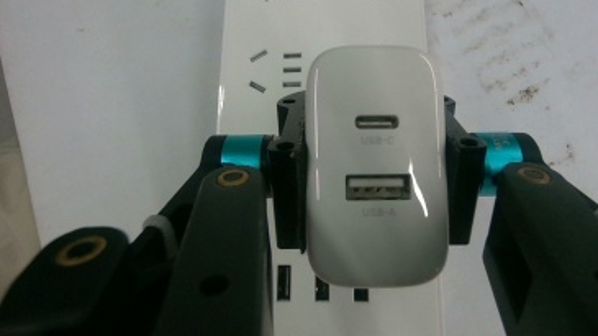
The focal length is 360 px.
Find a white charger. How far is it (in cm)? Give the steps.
Position in the image: (376, 208)
Endpoints: (375, 46), (378, 285)
Size in pixels = sqrt((378 - 375)**2 + (285 - 46)**2) = 239 px
Physical size ~ 6.1 cm
Depth = focal length * physical size / size in pixels = 360 * 6.1 / 239 = 9.2 cm
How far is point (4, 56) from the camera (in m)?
0.194
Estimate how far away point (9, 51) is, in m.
0.194
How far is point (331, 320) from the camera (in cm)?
12.6
